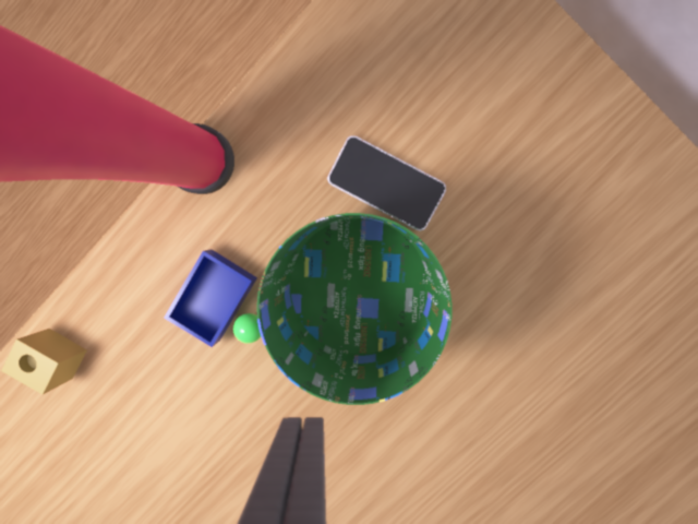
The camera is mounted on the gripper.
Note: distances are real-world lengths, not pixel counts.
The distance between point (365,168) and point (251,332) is 25.9 cm.
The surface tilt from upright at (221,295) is 90 degrees.
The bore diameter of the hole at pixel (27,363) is 2.5 cm.
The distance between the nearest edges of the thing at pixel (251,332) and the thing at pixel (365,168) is 20.1 cm.
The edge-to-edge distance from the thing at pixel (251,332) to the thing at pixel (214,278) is 0.8 cm.
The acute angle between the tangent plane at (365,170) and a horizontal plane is 0 degrees.
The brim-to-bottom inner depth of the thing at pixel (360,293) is 14.6 cm.
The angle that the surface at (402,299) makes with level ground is 0 degrees.
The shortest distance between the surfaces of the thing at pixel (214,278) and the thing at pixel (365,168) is 16.1 cm.
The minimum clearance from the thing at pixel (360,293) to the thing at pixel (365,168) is 1.0 cm.
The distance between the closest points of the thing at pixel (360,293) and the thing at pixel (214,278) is 4.4 cm.
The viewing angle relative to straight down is 7 degrees.
